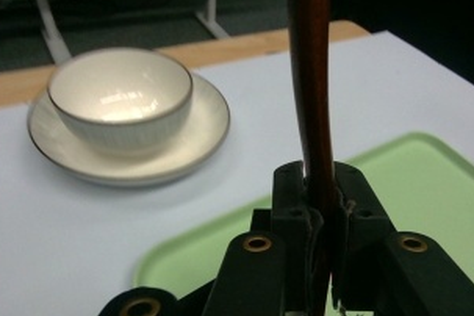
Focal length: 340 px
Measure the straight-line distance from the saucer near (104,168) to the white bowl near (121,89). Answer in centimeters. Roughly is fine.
9 centimeters

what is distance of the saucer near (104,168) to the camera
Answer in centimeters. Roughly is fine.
29 centimeters

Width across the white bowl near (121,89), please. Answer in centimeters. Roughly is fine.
11 centimeters

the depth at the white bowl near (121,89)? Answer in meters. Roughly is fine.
0.33 meters

